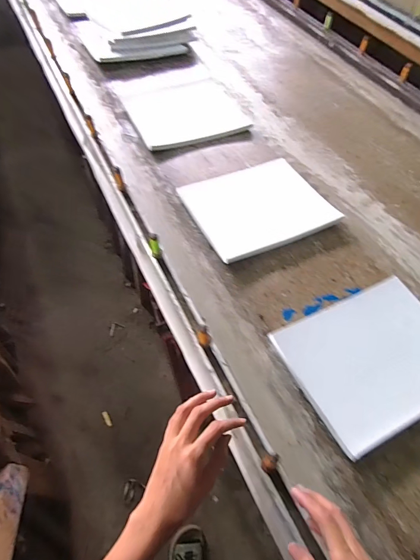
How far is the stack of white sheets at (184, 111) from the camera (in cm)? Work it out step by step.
Edge pixels: (116, 90), (252, 126)
Actual size ≈ 37.3 cm
Size in pixels = √((252 − 116)² + (126 − 90)²) = 141 px
Focal length ≈ 340 px
Distance from the camera = focal length × actual size ÷ size in pixels = 340 × 37.3 ÷ 141 = 89.9 cm
